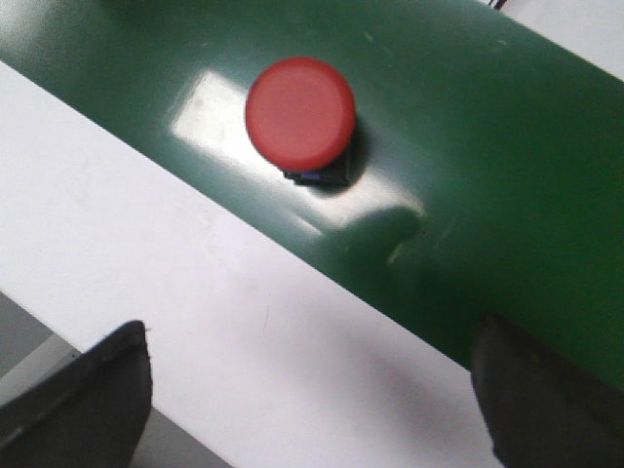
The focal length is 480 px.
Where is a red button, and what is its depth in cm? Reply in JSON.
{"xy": [299, 111], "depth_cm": 16.0}
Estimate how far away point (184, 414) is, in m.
0.318
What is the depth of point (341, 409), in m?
0.305
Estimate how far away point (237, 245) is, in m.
0.315
